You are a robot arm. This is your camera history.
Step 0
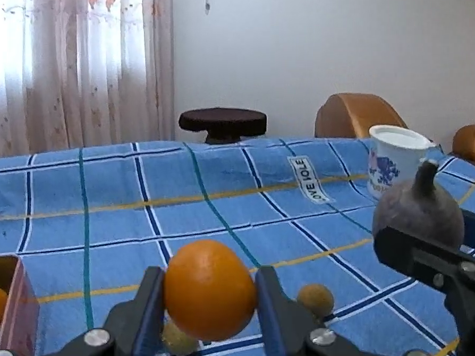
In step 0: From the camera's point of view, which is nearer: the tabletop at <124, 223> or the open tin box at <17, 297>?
the open tin box
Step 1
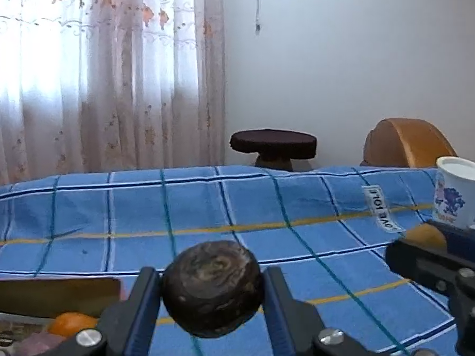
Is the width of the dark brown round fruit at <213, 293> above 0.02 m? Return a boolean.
true
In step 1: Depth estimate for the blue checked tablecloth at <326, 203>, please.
0.441 m
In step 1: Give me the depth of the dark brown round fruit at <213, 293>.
0.107 m
